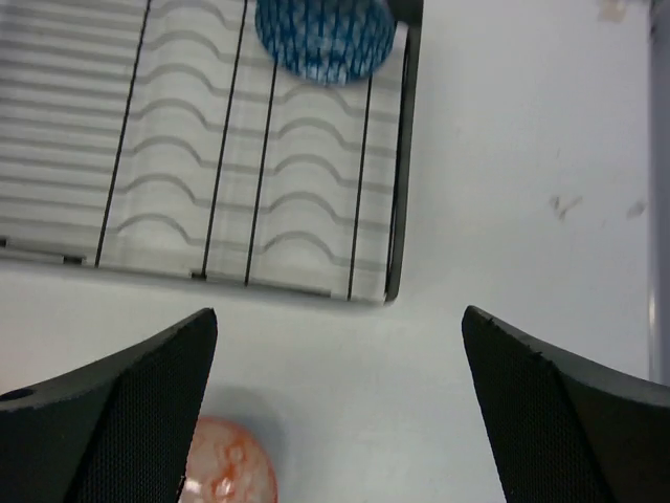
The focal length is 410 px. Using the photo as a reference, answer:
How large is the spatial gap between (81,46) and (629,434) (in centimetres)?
48.2

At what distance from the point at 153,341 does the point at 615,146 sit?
0.483 meters

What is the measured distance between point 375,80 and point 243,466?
0.350 metres

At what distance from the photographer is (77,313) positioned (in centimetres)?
35.7

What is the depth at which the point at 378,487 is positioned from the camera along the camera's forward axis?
0.358 meters

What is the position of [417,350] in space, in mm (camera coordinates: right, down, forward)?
(68, 85, 378)

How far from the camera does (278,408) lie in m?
0.360

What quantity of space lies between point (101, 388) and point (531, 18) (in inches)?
20.52

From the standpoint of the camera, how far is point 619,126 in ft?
1.413

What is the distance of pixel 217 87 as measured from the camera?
380 millimetres

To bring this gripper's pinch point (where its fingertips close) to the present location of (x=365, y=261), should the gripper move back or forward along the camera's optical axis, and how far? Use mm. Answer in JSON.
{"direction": "forward", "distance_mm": 220}

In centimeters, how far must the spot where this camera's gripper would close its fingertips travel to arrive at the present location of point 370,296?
22.5

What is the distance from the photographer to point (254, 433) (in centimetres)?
35.5

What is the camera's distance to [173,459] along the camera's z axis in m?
0.110

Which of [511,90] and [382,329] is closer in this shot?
[382,329]

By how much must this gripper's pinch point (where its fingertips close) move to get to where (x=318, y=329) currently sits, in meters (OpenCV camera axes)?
(-0.021, 0.046, 0.223)

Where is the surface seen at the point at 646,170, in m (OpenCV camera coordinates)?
(0.318, -0.092, 0.427)

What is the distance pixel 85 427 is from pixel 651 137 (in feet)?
1.794

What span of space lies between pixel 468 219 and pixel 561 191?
0.105 metres

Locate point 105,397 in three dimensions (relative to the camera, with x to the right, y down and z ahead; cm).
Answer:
(-4.6, 2.7, 7.9)

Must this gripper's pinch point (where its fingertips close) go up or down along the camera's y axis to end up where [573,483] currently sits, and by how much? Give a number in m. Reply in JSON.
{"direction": "down", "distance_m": 0.026}

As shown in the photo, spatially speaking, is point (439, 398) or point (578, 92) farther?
point (578, 92)

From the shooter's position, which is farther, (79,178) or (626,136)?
(626,136)

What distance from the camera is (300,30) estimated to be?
36.1 cm

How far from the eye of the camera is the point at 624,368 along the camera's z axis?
39.4 centimetres
